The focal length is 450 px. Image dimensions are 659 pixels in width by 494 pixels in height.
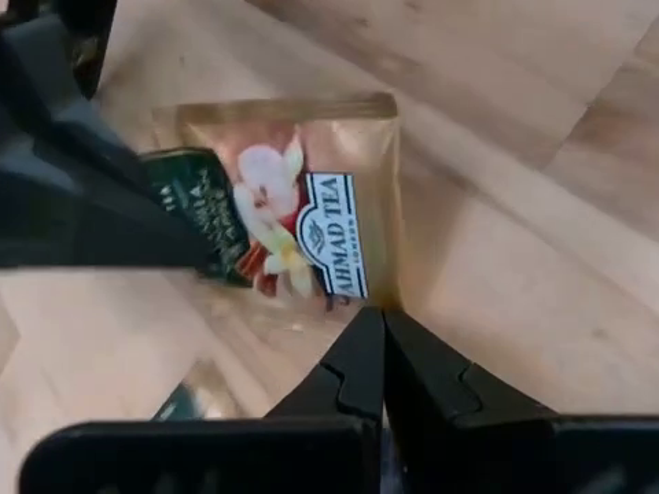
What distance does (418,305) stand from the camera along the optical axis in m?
0.112

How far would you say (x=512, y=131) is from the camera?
104 millimetres

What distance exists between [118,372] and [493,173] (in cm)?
15.4

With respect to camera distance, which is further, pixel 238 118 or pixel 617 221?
pixel 238 118

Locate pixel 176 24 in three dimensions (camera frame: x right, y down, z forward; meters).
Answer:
(-0.062, -0.090, 0.181)

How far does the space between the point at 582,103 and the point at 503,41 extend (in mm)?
26

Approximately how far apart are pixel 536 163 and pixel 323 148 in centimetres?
4.9

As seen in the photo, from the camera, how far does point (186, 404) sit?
151mm

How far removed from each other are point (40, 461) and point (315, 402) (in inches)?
1.32

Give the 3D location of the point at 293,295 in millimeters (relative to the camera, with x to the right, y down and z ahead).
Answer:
(-10, 14, 125)

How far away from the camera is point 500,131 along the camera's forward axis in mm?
106

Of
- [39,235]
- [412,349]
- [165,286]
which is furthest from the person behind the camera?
[165,286]

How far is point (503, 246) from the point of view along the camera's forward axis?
0.103 meters

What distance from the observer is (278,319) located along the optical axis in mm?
136

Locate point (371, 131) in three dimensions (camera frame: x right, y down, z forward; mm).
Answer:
(9, -26, 100)

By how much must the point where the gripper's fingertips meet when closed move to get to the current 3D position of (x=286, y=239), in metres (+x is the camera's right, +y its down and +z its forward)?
(-0.026, -0.021, 0.008)

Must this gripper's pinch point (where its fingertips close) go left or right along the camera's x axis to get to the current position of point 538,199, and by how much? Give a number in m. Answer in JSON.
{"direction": "right", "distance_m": 0.033}

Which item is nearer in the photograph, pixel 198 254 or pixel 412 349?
pixel 412 349

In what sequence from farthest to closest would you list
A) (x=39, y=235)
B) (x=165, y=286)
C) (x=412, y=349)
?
(x=165, y=286)
(x=39, y=235)
(x=412, y=349)

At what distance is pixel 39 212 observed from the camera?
0.392ft

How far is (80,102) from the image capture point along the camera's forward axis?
12.7cm

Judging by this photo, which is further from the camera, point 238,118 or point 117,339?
point 117,339

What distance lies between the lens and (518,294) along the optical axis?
0.326 feet

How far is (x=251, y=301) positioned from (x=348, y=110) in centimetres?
6.8

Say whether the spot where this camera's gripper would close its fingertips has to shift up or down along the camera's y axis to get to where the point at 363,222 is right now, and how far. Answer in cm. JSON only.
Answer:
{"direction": "up", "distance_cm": 2.4}

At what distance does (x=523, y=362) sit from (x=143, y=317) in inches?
5.30

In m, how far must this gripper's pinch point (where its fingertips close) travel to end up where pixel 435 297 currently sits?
0.014
